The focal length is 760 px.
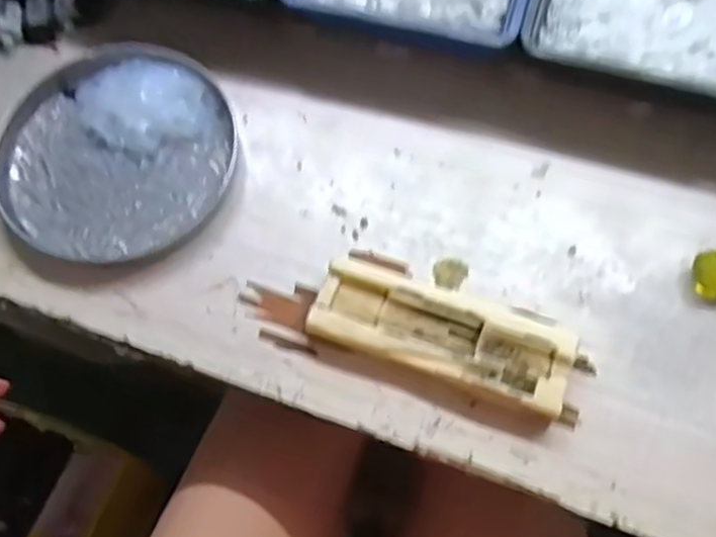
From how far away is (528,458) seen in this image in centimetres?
39.7

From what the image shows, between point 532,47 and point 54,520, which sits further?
point 54,520

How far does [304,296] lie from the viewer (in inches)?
16.95

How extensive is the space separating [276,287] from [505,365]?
0.443 ft

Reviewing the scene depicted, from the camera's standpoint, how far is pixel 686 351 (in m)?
0.413

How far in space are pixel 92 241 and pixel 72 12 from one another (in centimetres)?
17.0

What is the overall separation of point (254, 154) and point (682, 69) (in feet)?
0.831

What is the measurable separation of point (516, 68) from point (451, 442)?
23.4 cm

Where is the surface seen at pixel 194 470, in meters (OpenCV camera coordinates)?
(-0.109, 0.135, 0.502)

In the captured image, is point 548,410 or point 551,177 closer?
point 548,410

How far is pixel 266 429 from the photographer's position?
51.5 centimetres

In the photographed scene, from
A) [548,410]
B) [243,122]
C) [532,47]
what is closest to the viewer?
[548,410]

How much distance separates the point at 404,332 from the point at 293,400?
7.1 cm

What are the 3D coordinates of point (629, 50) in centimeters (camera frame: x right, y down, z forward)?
(15.5, -12.5, 43.4)

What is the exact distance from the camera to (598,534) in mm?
901

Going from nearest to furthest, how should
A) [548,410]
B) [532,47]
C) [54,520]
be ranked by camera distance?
[548,410] < [532,47] < [54,520]

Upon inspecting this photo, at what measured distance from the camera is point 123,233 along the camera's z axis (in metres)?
0.455

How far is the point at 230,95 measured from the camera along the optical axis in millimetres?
486

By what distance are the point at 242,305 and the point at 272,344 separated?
0.094ft

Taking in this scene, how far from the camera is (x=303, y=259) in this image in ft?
1.445

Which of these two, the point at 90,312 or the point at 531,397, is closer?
the point at 531,397

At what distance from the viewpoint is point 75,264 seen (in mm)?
440

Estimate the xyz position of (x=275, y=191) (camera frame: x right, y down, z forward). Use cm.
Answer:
(-5.0, -4.7, 45.8)
